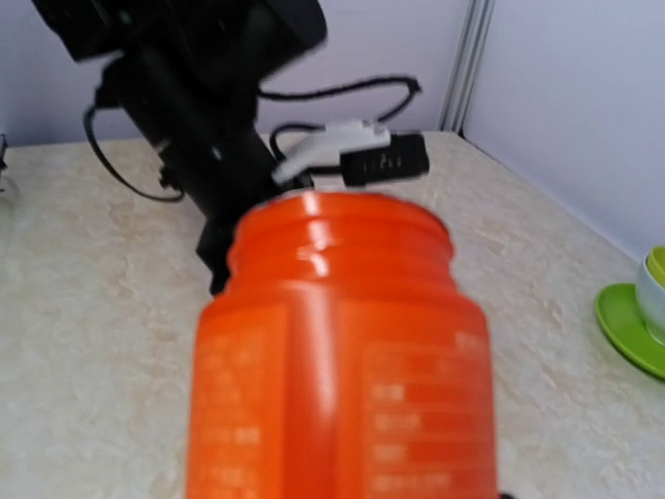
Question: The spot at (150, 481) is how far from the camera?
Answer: 28.4 cm

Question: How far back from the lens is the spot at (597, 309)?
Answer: 47.9 cm

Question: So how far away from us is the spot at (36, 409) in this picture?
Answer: 30.9 cm

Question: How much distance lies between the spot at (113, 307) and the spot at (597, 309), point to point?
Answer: 43.9 cm

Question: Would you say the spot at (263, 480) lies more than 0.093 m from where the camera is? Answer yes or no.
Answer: No

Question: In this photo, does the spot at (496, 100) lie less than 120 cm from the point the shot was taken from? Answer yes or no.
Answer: Yes

